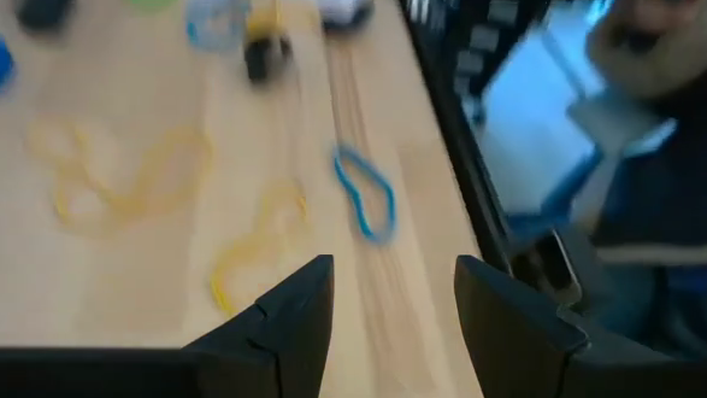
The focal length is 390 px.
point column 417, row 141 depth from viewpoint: 31.8cm
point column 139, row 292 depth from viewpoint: 19.4cm
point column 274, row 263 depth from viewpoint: 22.3cm
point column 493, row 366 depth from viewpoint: 8.1cm
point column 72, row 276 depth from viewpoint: 18.9cm
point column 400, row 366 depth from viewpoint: 21.1cm
